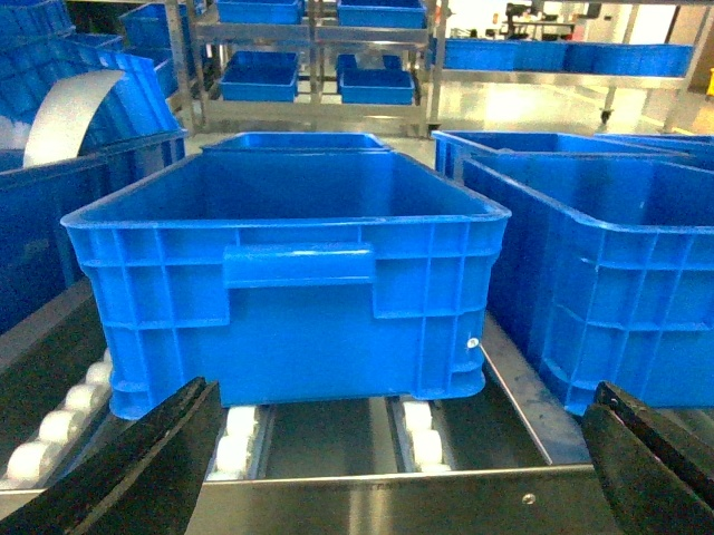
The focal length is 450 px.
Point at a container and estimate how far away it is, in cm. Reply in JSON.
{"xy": [286, 278], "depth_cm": 30.5}
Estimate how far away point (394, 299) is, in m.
0.339
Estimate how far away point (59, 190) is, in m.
0.545
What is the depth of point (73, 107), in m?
0.608
